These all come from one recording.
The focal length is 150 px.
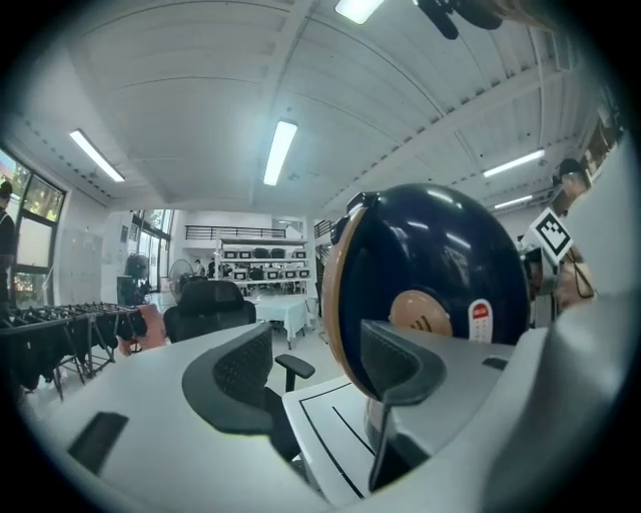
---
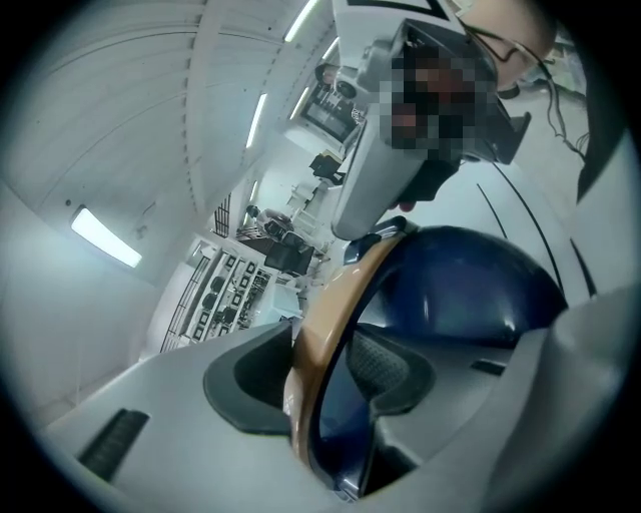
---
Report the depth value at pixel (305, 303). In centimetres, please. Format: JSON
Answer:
{"estimate_cm": 262}
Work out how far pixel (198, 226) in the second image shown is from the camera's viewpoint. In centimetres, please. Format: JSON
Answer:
{"estimate_cm": 285}
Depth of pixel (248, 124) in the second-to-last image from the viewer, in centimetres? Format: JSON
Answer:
{"estimate_cm": 136}
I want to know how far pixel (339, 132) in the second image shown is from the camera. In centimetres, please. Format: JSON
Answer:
{"estimate_cm": 559}
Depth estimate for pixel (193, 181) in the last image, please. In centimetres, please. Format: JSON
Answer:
{"estimate_cm": 211}
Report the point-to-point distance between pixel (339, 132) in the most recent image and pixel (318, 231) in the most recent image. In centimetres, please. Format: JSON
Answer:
{"estimate_cm": 510}
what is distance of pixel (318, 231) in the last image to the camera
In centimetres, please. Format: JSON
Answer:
{"estimate_cm": 384}
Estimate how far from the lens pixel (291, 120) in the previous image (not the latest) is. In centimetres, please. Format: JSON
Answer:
{"estimate_cm": 116}
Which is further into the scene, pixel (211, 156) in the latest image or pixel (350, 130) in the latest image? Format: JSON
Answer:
{"estimate": "pixel (350, 130) in the latest image"}
